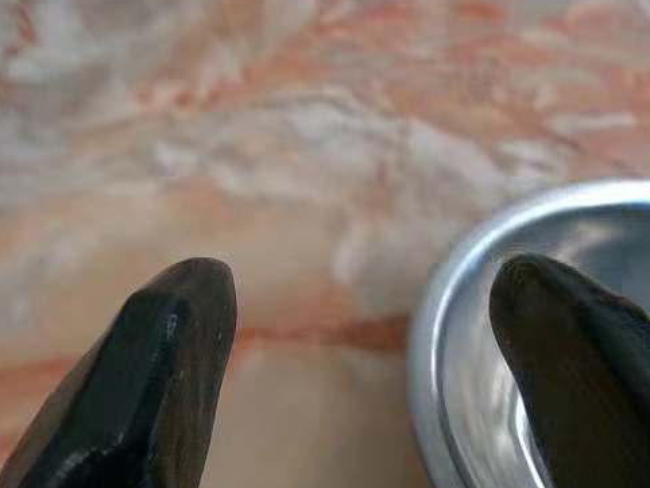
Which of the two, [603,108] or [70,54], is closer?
[603,108]

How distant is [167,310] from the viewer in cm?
7.3

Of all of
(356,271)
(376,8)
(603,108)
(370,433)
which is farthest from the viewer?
(376,8)

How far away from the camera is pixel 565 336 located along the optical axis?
0.078m

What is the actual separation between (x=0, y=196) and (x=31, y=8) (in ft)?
0.750

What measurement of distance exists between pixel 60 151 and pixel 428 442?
237 mm

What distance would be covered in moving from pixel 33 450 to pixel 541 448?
0.234 ft

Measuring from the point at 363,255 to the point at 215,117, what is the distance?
0.122m

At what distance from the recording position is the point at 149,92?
305 millimetres

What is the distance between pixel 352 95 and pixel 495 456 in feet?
0.623

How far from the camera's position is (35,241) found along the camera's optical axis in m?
0.234

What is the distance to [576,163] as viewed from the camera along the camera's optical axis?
0.739 feet

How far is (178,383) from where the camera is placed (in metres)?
0.067

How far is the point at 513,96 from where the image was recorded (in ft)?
0.856

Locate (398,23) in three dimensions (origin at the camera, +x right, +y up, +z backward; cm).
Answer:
(4.3, 13.0, -32.3)

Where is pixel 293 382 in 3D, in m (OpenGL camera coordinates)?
(-0.010, -0.044, -0.173)

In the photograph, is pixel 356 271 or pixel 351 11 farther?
pixel 351 11

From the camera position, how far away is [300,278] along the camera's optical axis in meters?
0.202

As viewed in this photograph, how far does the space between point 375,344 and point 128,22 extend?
306mm

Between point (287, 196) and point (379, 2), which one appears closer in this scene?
point (287, 196)

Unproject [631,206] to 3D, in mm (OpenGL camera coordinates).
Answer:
(81, 10, -144)

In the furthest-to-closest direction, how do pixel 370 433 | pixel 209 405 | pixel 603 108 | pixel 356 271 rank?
1. pixel 603 108
2. pixel 356 271
3. pixel 370 433
4. pixel 209 405

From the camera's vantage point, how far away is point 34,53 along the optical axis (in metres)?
0.358
